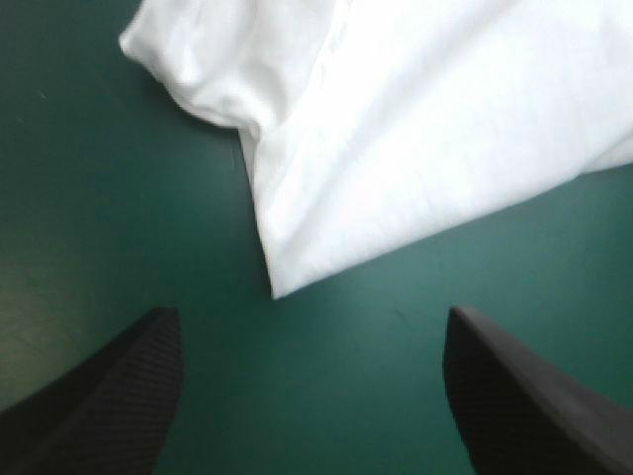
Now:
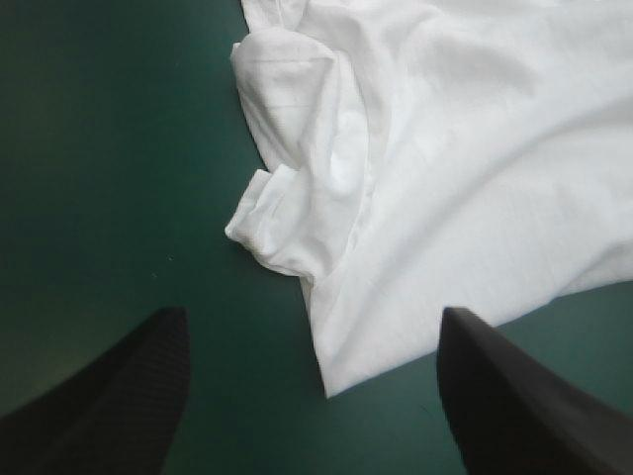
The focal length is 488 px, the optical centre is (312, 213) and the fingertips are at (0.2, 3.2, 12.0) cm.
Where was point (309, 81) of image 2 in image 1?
out of view
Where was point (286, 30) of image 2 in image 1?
out of view
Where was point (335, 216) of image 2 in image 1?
[296, 25]
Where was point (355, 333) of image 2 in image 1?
[316, 212]
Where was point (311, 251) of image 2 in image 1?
[256, 87]
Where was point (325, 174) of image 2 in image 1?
out of view
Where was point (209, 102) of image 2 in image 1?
out of view
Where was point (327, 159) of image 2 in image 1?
out of view
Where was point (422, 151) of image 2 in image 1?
out of view
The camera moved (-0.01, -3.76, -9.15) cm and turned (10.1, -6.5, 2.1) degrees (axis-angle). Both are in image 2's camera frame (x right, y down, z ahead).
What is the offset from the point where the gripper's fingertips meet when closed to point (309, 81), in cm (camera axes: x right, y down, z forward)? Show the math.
In image 1: out of view, so can't triangulate
Estimated depth ≈ 30.8 cm
Right of the camera = (x − centre x) × depth / focal length = (309 − 312) × 30.8 / 488 = -0.2 cm
Down from the camera = (y − centre y) × depth / focal length = (81 − 213) × 30.8 / 488 = -8.3 cm
From the fingertips = (right, down, depth) − fingertips = (-0.2, -8.3, 30.8) − (0.2, 3.2, 12.0) = (-0.4, -11.5, 18.8) cm
Between the fingers? no
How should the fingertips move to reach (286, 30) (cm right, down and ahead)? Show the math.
In image 1: out of view, so can't triangulate
Estimated depth ≈ 31.1 cm
Right of the camera = (x − centre x) × depth / focal length = (286 − 312) × 31.1 / 488 = -1.7 cm
Down from the camera = (y − centre y) × depth / focal length = (30 − 213) × 31.1 / 488 = -11.7 cm
From the fingertips = (right, down, depth) − fingertips = (-1.7, -11.7, 31.1) − (0.2, 3.2, 12.0) = (-1.9, -14.9, 19.1) cm
Between the fingers? no
